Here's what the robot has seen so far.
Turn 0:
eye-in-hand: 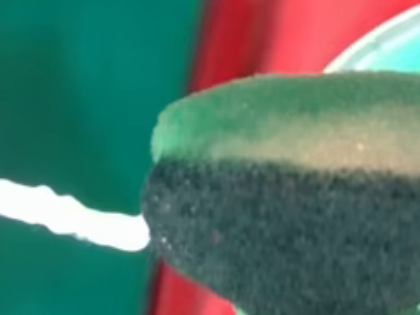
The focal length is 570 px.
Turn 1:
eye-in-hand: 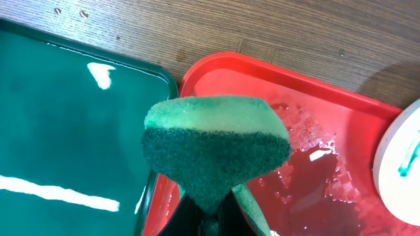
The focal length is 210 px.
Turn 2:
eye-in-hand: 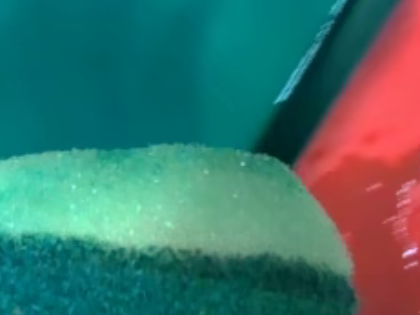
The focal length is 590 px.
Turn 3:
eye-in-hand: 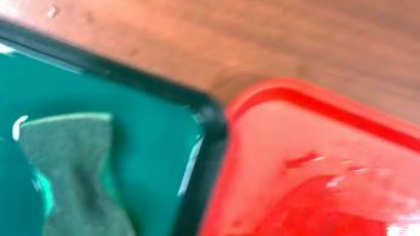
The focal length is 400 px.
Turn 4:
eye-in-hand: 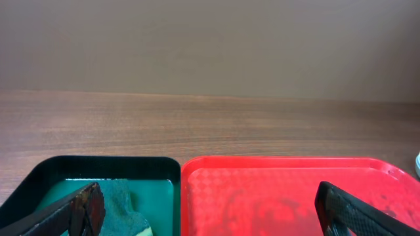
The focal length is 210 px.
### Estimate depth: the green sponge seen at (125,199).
25.8 centimeters

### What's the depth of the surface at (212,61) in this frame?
57.2 centimeters

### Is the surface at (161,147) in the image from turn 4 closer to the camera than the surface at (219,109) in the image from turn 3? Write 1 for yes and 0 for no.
0

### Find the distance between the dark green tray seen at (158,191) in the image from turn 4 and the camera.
30.0 centimeters

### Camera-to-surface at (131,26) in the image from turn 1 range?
20.1 centimeters

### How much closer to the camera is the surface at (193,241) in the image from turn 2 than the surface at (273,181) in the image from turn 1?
17.8 centimeters

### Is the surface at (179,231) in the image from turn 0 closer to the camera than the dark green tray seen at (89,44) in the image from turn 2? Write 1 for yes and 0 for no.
1

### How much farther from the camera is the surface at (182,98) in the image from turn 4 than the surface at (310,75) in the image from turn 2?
33.1 centimeters

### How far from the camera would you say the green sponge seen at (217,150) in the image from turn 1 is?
6.7 centimeters

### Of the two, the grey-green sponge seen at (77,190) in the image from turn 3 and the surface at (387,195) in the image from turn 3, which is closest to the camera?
The grey-green sponge seen at (77,190) in the image from turn 3

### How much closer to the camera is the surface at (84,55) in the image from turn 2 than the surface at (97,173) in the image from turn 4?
5.3 centimeters

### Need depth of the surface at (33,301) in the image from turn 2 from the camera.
6.4 centimeters

